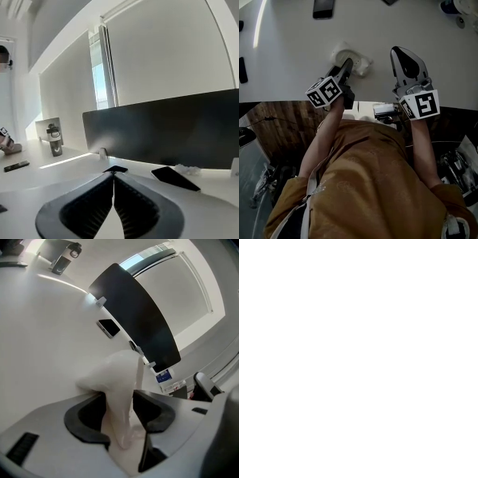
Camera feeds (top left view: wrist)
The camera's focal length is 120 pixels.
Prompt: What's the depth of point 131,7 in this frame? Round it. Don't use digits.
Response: Twenty-five inches.

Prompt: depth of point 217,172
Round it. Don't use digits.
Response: Twelve inches.

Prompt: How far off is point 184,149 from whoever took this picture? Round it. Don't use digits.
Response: Fourteen inches.

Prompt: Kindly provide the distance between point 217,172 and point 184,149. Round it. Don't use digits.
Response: Five inches.

